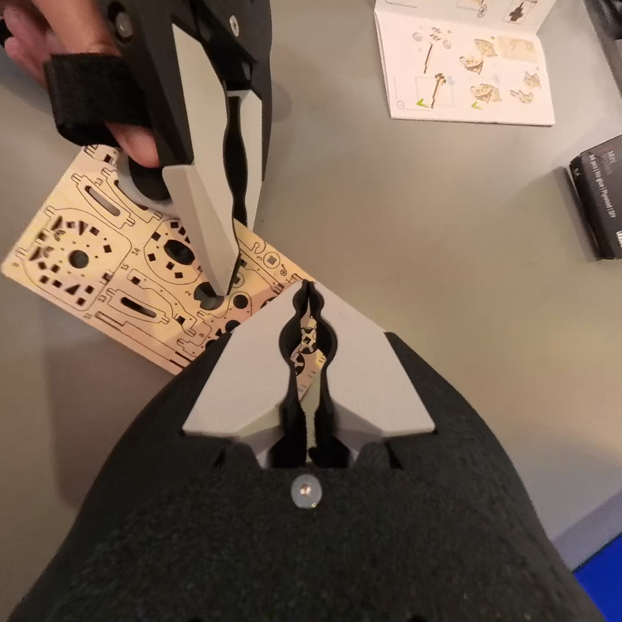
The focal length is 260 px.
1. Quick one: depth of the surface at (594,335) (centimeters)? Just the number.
22.5
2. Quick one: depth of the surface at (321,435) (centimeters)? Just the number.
16.6
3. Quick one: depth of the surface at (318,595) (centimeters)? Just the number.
3.8
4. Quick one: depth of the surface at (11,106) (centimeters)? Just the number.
14.7
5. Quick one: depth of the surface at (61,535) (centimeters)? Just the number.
13.3
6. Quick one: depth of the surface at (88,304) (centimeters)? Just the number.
14.1
